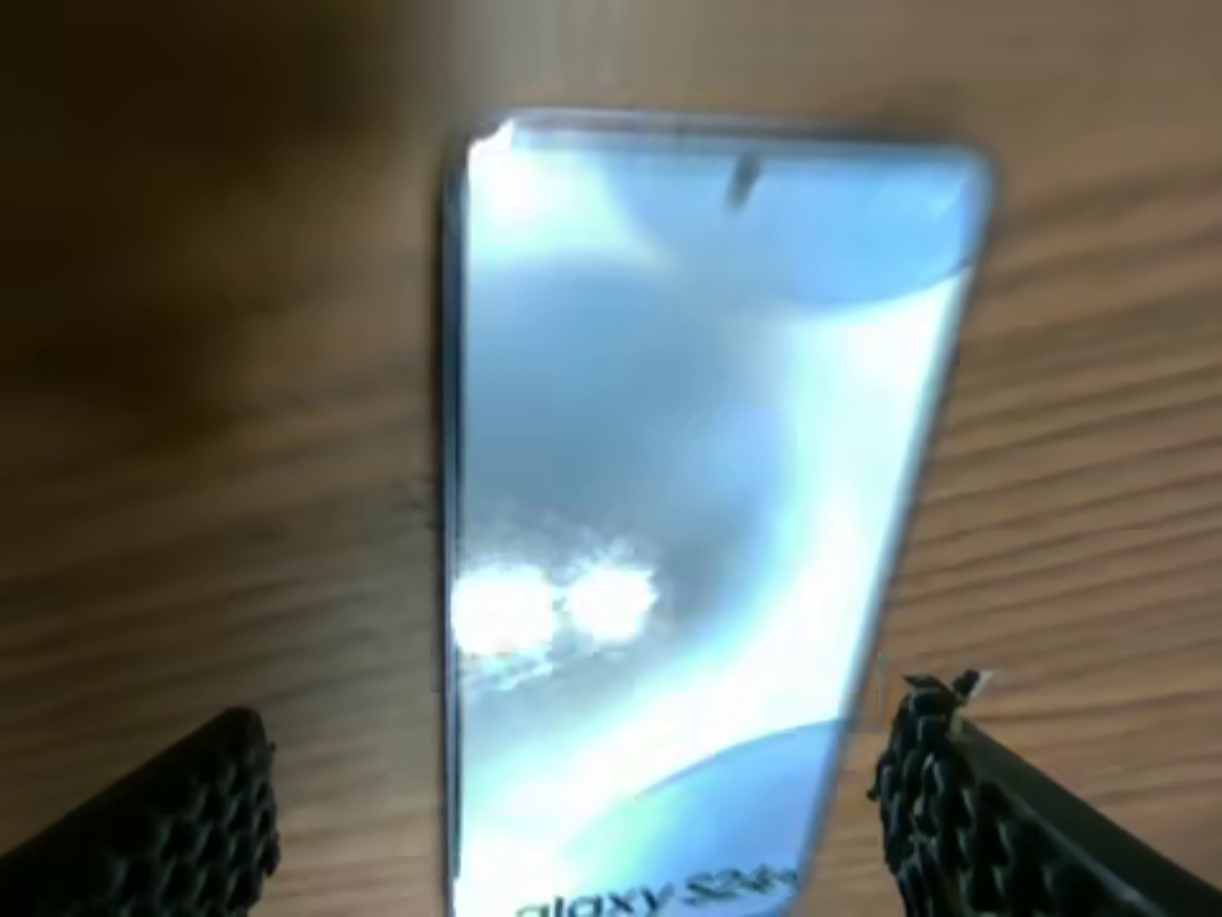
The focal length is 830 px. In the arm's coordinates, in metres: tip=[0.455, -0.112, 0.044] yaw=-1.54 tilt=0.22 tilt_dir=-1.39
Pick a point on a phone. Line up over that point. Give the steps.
Phone: pixel (693, 485)
Where the gripper would land: (492, 566)
Gap right in the picture ≈ 0.032 m
Gap up in the picture ≈ 0.012 m
Picture right, in the arm's axes = (cos(yaw), sin(yaw)) = (cos(-1.54), sin(-1.54)) = (0.031, -1.000)
Picture up, in the arm's axes = (-sin(yaw), cos(yaw)) = (1.000, 0.031)
Move = gap right × picture right + gap up × picture up = 0.032 × (0.031, -1.000) + 0.012 × (1.000, 0.031) = (0.013, -0.032) m
New position = tip + move = (0.455, -0.112) + (0.013, -0.032) = (0.468, -0.144) m
Length of the move = √(0.013² + (-0.032)²) = 0.035 m
Lined up before the move (within 0.02 m)? 0.035 ≥ 0.02, so no
